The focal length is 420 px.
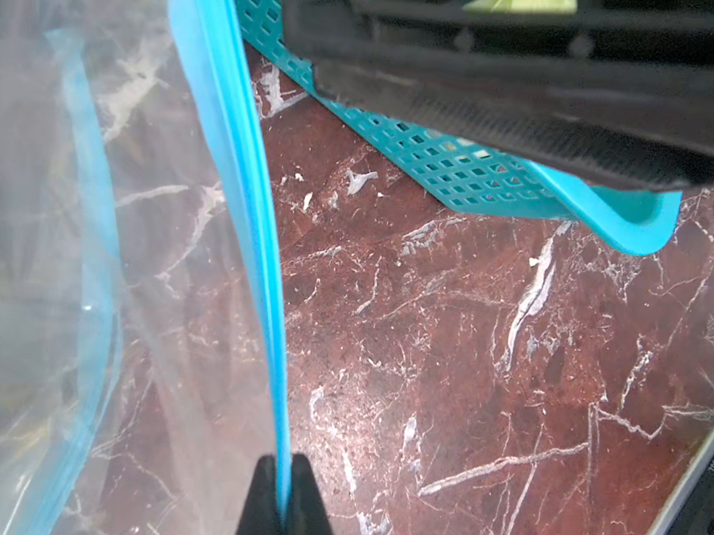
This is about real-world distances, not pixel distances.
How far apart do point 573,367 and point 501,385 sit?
0.229 ft

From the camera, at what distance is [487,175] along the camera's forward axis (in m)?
0.228

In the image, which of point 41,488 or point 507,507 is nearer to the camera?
point 41,488

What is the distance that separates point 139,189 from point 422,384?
196mm

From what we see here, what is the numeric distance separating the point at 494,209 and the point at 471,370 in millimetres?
100

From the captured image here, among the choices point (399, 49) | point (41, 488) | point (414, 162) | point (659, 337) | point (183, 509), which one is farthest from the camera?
point (659, 337)

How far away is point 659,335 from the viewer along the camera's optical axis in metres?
0.397

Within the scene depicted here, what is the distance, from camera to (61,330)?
17.5 cm

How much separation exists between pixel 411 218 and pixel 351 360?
0.094 metres

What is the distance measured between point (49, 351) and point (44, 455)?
0.135ft

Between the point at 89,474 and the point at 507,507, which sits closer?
the point at 89,474

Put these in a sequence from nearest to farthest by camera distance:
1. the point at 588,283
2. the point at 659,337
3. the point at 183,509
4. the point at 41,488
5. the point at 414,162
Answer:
1. the point at 41,488
2. the point at 183,509
3. the point at 414,162
4. the point at 588,283
5. the point at 659,337

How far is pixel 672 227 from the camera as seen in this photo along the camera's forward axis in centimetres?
22.1

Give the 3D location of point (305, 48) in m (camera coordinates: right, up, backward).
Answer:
(-0.009, 0.037, -0.073)

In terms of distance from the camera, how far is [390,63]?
0.071 m

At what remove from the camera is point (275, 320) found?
0.332 ft

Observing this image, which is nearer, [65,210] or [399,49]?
[399,49]

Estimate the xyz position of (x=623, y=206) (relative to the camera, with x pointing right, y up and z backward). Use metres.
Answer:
(0.124, 0.029, -0.225)

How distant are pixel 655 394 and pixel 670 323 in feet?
0.201

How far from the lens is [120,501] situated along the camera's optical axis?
0.183 metres

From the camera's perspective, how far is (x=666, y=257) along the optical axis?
0.417 meters

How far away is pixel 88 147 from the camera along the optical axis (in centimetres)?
18.6

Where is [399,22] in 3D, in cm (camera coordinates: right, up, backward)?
(0.7, 3.9, -7.0)
